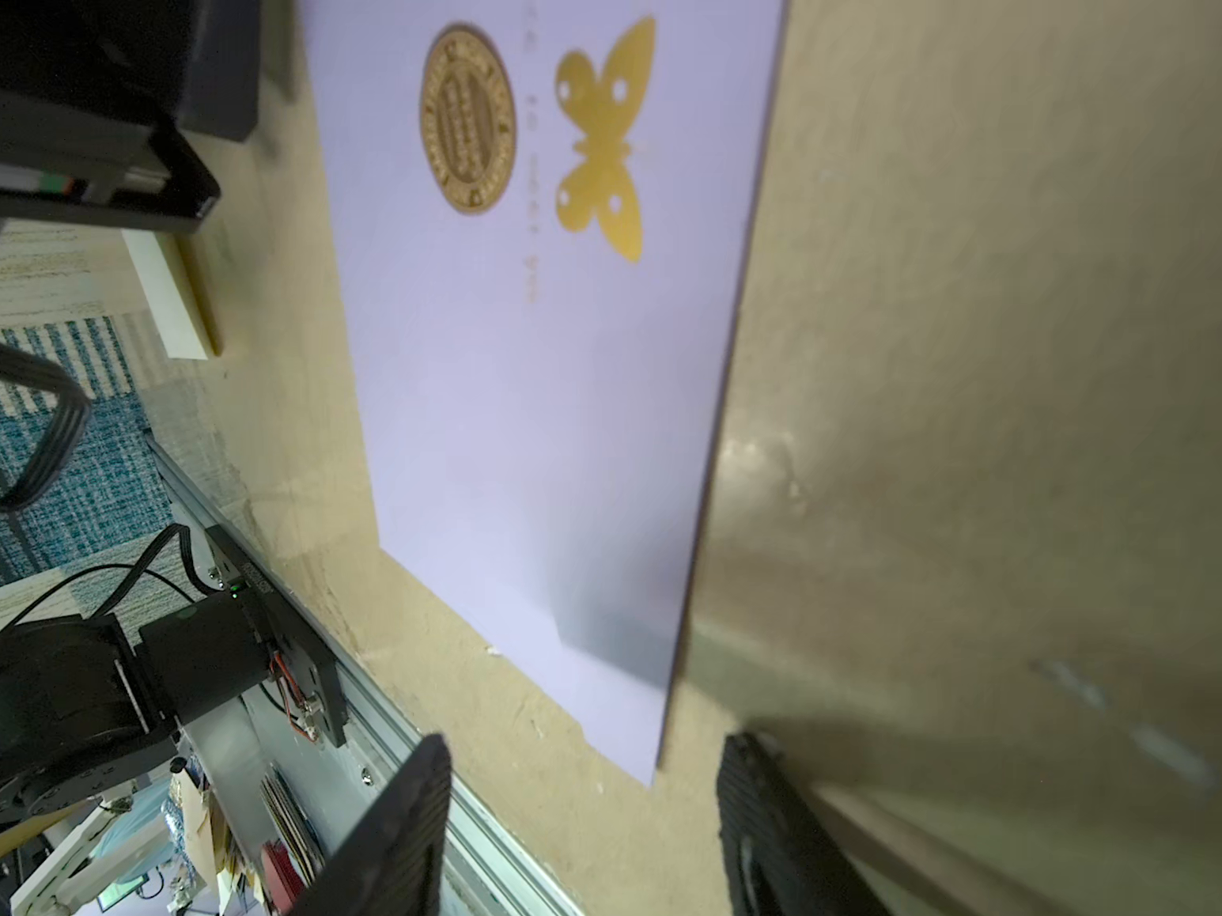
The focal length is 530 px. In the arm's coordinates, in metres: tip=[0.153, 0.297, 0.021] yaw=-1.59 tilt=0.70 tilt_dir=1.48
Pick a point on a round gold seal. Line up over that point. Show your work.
Round gold seal: at (467, 96)
Where the gripper would land: (649, 709)
Offset right in the picture: about -0.040 m
Offset up in the picture: about 0.101 m
Picture right, in the arm's axes = (cos(yaw), sin(yaw)) = (cos(-1.59), sin(-1.59)) = (-0.019, -1.000)
Picture up, in the arm's axes = (-sin(yaw), cos(yaw)) = (1.000, -0.019)
Move = offset right * picture right + offset up * picture up = -0.040 * (-0.019, -1.000) + 0.101 * (1.000, -0.019) = (0.102, 0.038) m
Target = tip + move = (0.153, 0.297) + (0.102, 0.038) = (0.255, 0.335) m
Length of the move = sqrt(0.102^2 + 0.038^2) = 0.109 m
Lined up before moving (within 0.02 m)? 0.109 >= 0.02, so no
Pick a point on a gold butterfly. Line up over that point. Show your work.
Gold butterfly: at (599, 104)
Where the gripper would land: (649, 709)
Offset right in the picture: about -0.012 m
Offset up in the picture: about 0.098 m
Picture right, in the arm's axes = (cos(yaw), sin(yaw)) = (cos(-1.59), sin(-1.59)) = (-0.019, -1.000)
Picture up, in the arm's axes = (-sin(yaw), cos(yaw)) = (1.000, -0.019)
Move = offset right * picture right + offset up * picture up = -0.012 * (-0.019, -1.000) + 0.098 * (1.000, -0.019) = (0.098, 0.010) m
Target = tip + move = (0.153, 0.297) + (0.098, 0.010) = (0.251, 0.307) m
Length of the move = sqrt(0.098^2 + 0.010^2) = 0.099 m
Lined up before moving (within 0.02 m)? 0.099 >= 0.02, so no
